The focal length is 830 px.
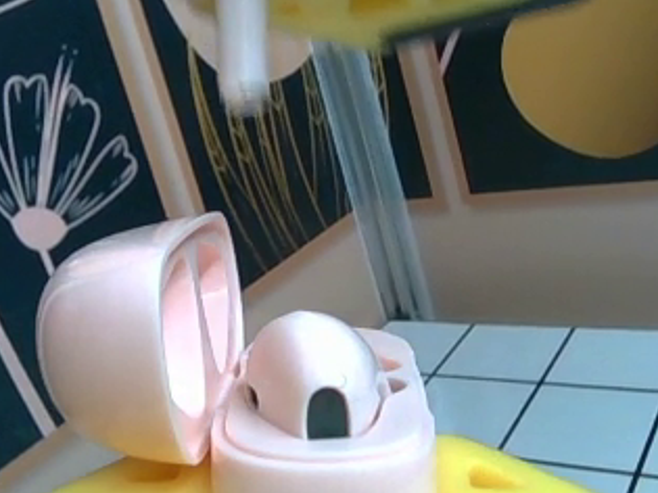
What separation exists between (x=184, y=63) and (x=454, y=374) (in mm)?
357

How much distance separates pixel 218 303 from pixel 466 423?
590mm

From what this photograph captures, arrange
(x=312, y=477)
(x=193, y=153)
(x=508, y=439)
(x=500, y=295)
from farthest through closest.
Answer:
(x=500, y=295)
(x=193, y=153)
(x=508, y=439)
(x=312, y=477)

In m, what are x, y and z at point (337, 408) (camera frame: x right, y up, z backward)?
(0.001, -0.013, -0.070)

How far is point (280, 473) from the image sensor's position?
0.066 metres

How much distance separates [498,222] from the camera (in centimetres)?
84.4

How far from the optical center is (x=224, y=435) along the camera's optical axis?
0.235ft

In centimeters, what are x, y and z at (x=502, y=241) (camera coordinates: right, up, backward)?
(17.7, 0.6, -85.0)

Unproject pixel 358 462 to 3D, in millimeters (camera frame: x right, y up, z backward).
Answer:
(2, -17, -66)

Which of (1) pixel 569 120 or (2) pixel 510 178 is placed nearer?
(1) pixel 569 120

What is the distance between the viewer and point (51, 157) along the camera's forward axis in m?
0.583

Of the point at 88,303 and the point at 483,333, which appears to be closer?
the point at 88,303

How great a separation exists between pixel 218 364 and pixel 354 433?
0.077 ft

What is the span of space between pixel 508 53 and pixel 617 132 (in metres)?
0.123

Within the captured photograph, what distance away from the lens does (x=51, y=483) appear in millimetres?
580

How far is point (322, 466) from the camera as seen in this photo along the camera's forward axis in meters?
0.066

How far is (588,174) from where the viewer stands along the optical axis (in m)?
0.773

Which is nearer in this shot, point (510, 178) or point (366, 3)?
point (366, 3)

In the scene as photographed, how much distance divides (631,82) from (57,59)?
48.1cm

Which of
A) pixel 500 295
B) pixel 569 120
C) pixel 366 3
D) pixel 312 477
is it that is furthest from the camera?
pixel 500 295

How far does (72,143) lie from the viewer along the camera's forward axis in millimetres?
598

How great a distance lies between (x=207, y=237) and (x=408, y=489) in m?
0.039

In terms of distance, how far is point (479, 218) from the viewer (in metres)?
0.854
